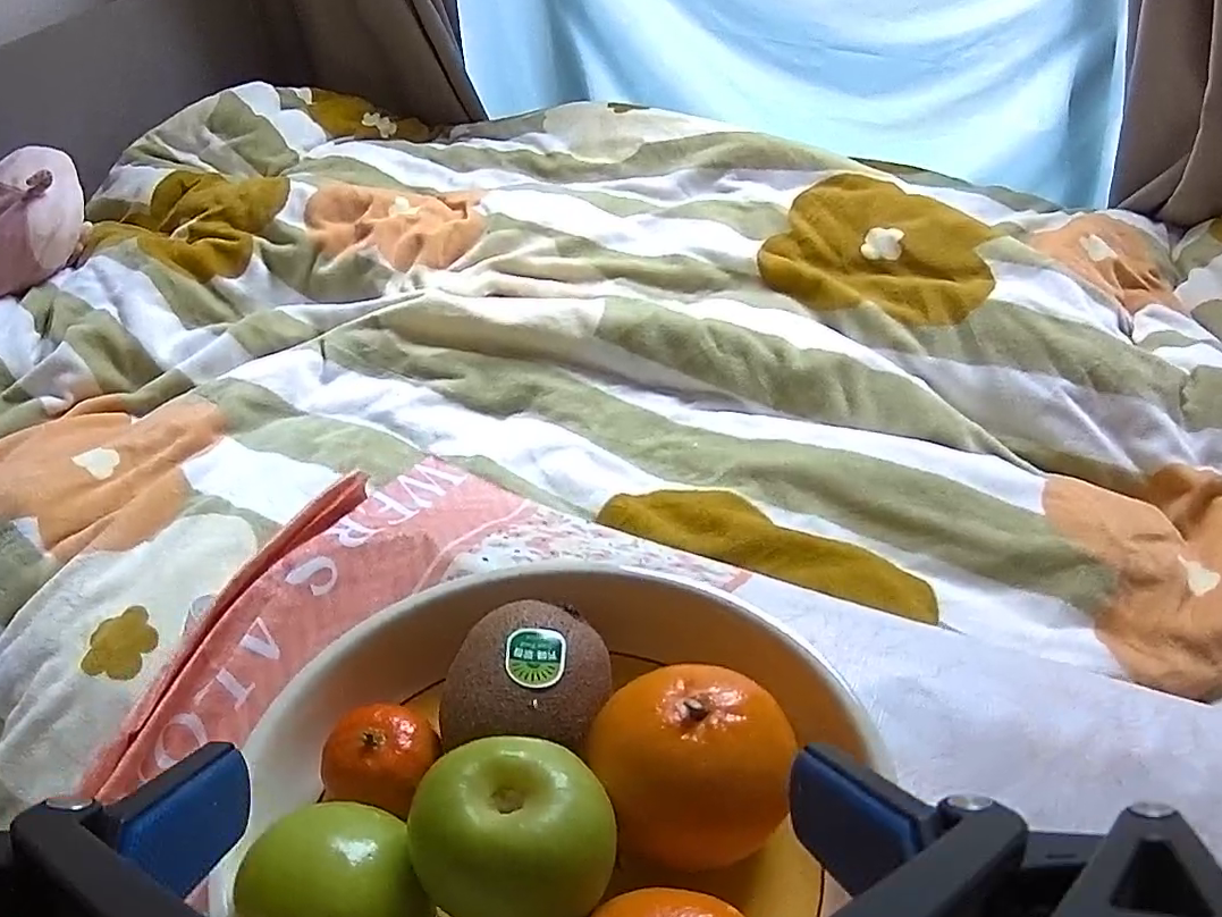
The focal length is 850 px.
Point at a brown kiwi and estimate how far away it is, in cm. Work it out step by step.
Location: (510, 679)
Endpoints: (446, 674), (611, 675)
Size in pixels = √((611 − 446)² + (675 − 674)²) = 165 px
Real size ≈ 5.1 cm
Depth = focal length × real size / size in pixels = 850 × 5.1 / 165 = 26.3 cm
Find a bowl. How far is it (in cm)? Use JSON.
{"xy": [648, 617], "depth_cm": 28.5}
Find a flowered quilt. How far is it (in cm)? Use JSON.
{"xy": [1114, 444], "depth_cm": 58.4}
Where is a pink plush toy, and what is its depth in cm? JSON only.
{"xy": [11, 224], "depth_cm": 82.8}
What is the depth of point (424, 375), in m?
0.82
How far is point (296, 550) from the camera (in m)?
0.36
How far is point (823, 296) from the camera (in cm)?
77.8
